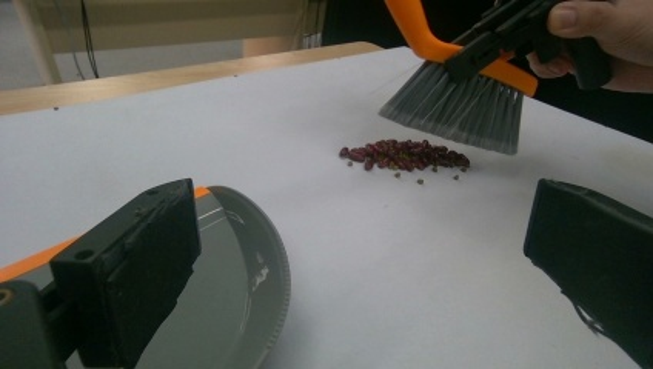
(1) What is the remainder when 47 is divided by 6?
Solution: The remainder is 5.
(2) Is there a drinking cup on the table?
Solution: No, there isn't one.
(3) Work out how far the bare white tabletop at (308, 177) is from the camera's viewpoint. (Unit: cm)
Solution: 29
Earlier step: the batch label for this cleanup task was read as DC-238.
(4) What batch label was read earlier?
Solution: DC-238
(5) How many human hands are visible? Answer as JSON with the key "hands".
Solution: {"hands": 1}
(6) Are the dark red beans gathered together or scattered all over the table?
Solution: They are gathered together in a small pile.
